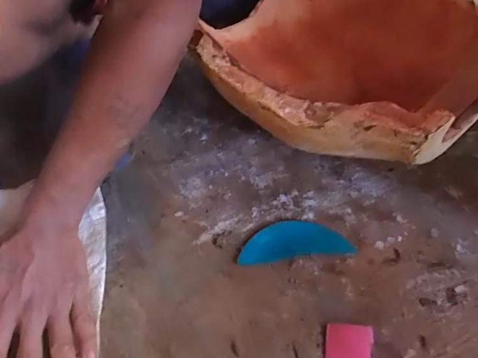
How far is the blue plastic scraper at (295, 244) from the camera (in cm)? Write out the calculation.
Edges: (236, 260), (355, 247)
Physical span ~ 13.1 cm
Apparent span = sqrt((355 - 236)**2 + (260 - 247)**2) = 120 px
Focal length ~ 380 px
Distance = focal length * physical span / apparent span = 380 * 13.1 / 120 = 41.5 cm
